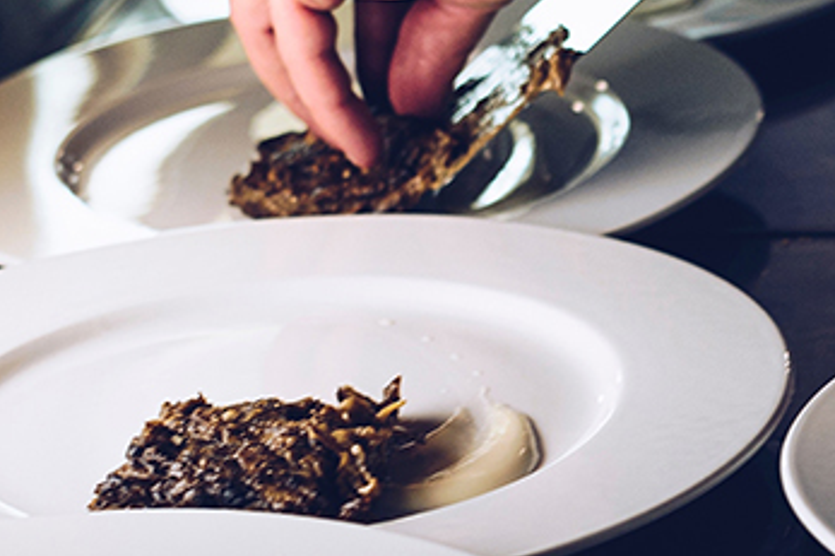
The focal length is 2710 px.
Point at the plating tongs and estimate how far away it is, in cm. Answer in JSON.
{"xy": [583, 8], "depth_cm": 90.2}
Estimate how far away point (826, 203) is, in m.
0.897
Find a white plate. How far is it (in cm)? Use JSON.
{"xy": [215, 116], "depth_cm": 96.7}
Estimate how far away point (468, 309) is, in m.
0.808
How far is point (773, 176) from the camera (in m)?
0.917
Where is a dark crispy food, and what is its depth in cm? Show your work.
Pixel: (403, 152)
Edge pixels: (241, 210), (569, 80)
Size in the image = sqrt((569 - 241)**2 + (210 - 80)**2) = 353 px
True size ~ 11.5 cm
Distance = focal length * true size / size in the image = 2710 * 11.5 / 353 = 88.3 cm
